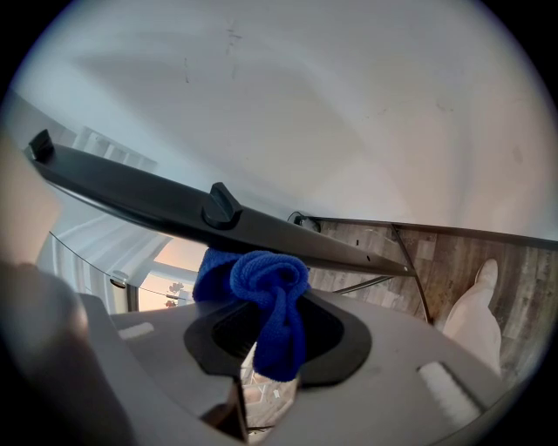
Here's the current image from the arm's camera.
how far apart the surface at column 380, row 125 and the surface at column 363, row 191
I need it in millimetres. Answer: 293 millimetres
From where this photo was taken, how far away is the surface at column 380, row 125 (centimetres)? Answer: 17.5 centimetres
